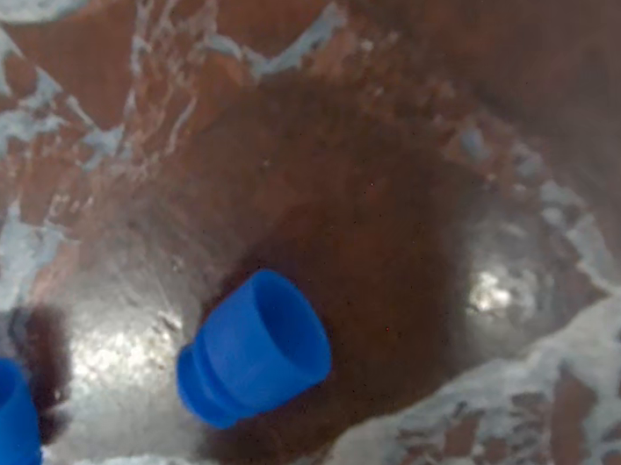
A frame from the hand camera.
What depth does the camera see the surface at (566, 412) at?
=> It's 10 cm away.
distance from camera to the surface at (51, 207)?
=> 8 cm from the camera.
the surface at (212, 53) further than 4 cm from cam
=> yes
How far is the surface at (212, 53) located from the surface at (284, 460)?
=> Approximately 6 cm.
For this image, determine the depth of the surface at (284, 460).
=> Estimated at 10 cm.
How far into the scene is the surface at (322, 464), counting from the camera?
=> The surface at (322, 464) sits about 10 cm away.
